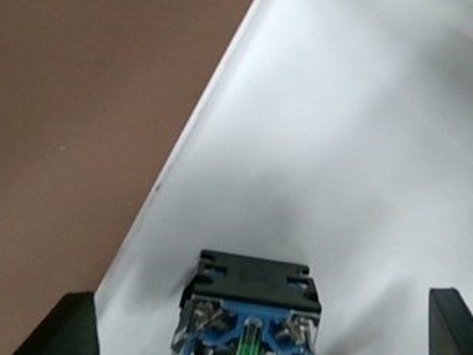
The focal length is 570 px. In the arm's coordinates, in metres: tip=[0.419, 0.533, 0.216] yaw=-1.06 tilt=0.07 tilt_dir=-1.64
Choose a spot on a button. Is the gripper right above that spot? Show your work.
Button: pixel (245, 349)
Going straight down, the gripper lands at: (262, 300)
Error right in the image ≈ -0.005 m
Error up in the image ≈ -0.003 m
Image right, in the arm's axes = (cos(yaw), sin(yaw)) = (cos(-1.06), sin(-1.06)) = (0.489, -0.872)
Image up, in the arm's axes = (-sin(yaw), cos(yaw)) = (0.872, 0.489)
Move = error right * image right + error up * image up = -0.005 * (0.489, -0.872) + (-0.003) * (0.872, 0.489) = (-0.005, 0.003) m
Target = tip + move = (0.419, 0.533) + (-0.005, 0.003) = (0.414, 0.536) m
Distance to move = sqrt((-0.005)^2 + 0.003^2) = 0.006 m
Lined up (within 0.02 m)? 0.006 < 0.02, so yes
